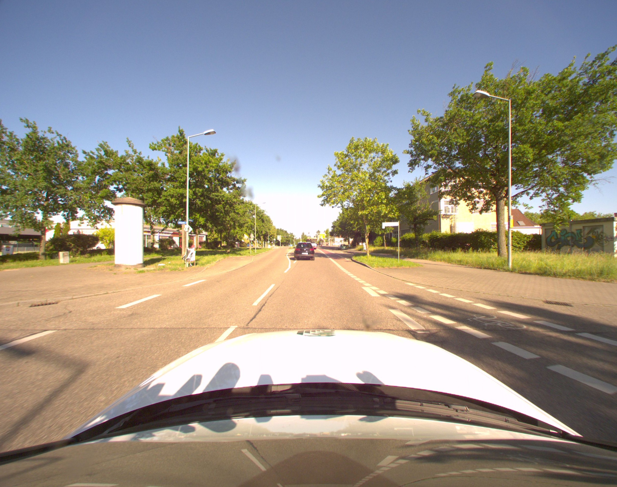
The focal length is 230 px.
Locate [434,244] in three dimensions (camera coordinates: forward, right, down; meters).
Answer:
(28.41, 14.91, 0.22)

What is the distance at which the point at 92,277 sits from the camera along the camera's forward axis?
427 inches

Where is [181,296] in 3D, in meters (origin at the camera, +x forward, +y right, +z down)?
(7.00, -3.98, 1.64)

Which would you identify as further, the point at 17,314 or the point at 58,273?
the point at 58,273

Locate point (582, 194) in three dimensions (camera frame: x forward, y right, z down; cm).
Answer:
(1465, 1708, -296)

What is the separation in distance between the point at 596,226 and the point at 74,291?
2981 centimetres

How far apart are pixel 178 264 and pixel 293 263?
825cm

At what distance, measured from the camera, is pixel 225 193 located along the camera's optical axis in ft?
66.8

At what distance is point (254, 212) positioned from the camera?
42.1 meters

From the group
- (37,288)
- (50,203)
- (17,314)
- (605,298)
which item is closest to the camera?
(17,314)

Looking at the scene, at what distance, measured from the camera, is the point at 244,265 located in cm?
1729

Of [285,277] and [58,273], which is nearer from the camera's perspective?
[285,277]

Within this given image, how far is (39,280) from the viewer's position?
10.00 metres

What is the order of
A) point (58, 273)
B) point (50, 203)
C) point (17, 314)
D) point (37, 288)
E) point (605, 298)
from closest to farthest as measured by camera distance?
point (17, 314)
point (605, 298)
point (37, 288)
point (58, 273)
point (50, 203)

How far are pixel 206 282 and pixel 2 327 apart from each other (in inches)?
210

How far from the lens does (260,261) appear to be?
20.2m

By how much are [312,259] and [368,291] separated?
43.3ft

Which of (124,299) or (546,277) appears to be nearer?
(124,299)

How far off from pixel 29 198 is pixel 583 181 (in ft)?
111

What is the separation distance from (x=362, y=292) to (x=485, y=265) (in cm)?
926

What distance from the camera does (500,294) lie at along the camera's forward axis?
7116mm

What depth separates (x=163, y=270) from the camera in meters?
13.1

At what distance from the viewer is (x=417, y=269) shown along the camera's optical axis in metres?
12.9
